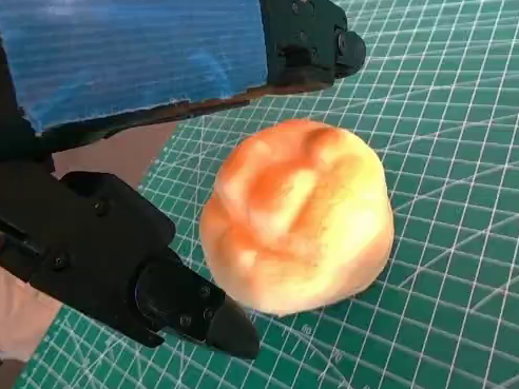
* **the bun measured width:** 7.3 centimetres
